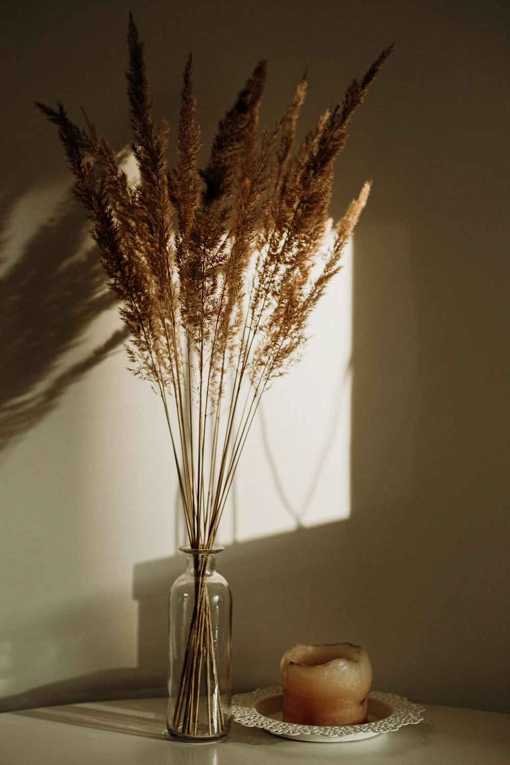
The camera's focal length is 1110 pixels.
(1) what length is the clear glass vase at (199, 651)
No need to be exact.
Solution: around 8 inches
(2) Range to the melted pillar candle at (326, 685)? No need to be exact.
Solution: around 44 inches
(3) How long do you think the white ceramic plate at (273, 722) is? No need to be exact.
Solution: around 8 inches
(4) What gripper opening do I need for the melted pillar candle at (326, 685)? No need to be exact.
Solution: around 3 inches
(5) narrower than 1.9 inches, the clear glass vase at (199, 651)? Write 1 for yes and 0 for no.
Solution: 0
(6) Length of the straight line joining the white ceramic plate at (273, 722) and the clear glass vase at (199, 651)? No need to be exact.
Solution: around 4 inches
(7) Using depth, how far is the bundle of dried stems at (215, 258) from the melted pillar candle at (326, 685)? No need to be exact.
Solution: around 17 inches
